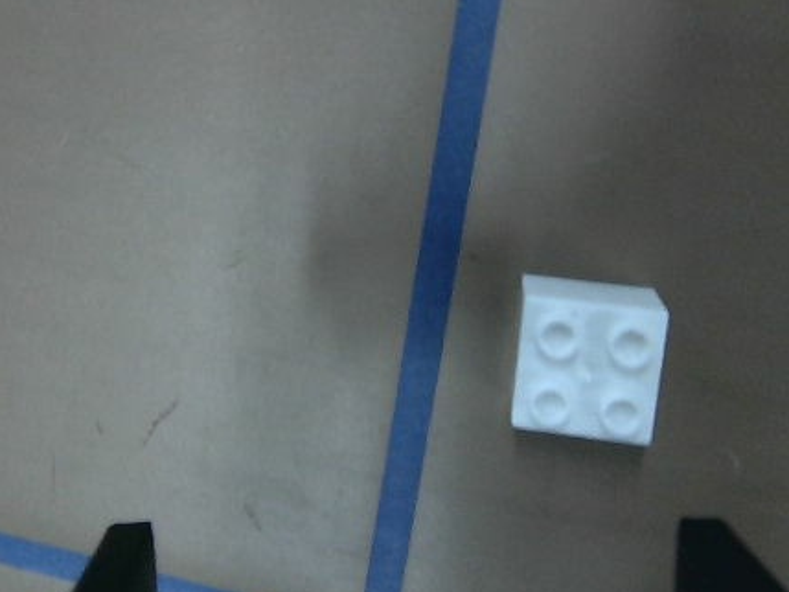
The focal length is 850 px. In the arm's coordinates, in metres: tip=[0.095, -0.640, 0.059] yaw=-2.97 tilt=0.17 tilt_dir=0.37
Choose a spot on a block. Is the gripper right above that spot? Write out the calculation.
Block: pixel (589, 359)
Spot straight below the gripper: (444, 407)
Gap right in the image: about 0.035 m
Gap up in the image: about 0.019 m
Image right, in the arm's axes = (cos(yaw), sin(yaw)) = (cos(-2.97), sin(-2.97)) = (-0.985, -0.171)
Image up, in the arm's axes = (-sin(yaw), cos(yaw)) = (0.171, -0.985)
Move = gap right * image right + gap up * image up = 0.035 * (-0.985, -0.171) + 0.019 * (0.171, -0.985) = (-0.031, -0.025) m
Goal = tip + move = (0.095, -0.640) + (-0.031, -0.025) = (0.064, -0.665) m
Distance to move = sqrt((-0.031)^2 + (-0.025)^2) = 0.040 m
Lined up (within 0.02 m)? 0.040 >= 0.02, so no
